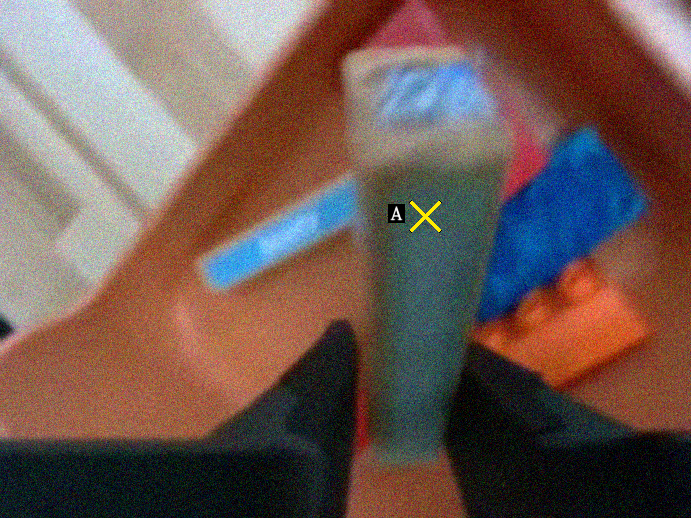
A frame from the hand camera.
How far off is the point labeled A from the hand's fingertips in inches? 2.4 inches
